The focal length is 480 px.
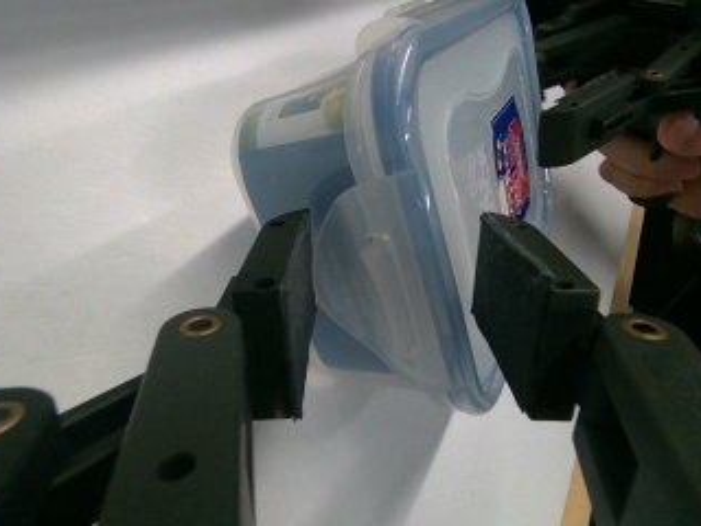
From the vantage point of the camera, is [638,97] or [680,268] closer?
[638,97]

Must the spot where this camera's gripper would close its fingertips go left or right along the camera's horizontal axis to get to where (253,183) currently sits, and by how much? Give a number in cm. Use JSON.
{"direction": "left", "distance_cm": 3.7}

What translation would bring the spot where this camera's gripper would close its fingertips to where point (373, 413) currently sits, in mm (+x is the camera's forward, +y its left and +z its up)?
(36, 6, -44)

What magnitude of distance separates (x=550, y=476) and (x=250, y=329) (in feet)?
0.493

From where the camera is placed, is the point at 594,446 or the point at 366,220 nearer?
the point at 594,446

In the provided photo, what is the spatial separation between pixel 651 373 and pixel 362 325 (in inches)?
2.58

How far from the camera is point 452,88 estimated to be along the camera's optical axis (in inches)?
4.34

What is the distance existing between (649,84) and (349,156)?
0.456ft

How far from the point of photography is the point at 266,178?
116mm

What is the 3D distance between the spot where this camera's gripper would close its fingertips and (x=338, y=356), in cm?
3.8

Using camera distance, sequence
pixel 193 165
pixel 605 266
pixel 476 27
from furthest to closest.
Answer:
pixel 605 266
pixel 193 165
pixel 476 27

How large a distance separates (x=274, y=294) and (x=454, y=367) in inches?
1.97

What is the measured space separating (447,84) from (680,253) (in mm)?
349

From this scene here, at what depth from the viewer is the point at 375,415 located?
147mm

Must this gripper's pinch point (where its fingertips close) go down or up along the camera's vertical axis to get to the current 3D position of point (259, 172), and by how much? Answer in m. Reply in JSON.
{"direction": "up", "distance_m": 0.024}

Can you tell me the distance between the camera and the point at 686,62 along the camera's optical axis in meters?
0.174

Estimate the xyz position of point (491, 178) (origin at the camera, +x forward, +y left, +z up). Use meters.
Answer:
(0.135, -0.040, 0.024)

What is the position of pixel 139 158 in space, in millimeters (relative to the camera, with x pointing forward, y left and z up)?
(148, 65, 32)

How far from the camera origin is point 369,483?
134mm

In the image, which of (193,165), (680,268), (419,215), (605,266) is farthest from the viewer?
(680,268)

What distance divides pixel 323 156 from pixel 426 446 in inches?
3.91

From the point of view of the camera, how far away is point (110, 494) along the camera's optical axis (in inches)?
1.84

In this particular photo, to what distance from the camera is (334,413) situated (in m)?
0.140

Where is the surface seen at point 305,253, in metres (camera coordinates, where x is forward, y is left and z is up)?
(0.101, 0.009, 0.002)

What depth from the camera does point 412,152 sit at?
0.093 m

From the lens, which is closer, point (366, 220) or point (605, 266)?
point (366, 220)

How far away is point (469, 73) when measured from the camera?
0.391 feet
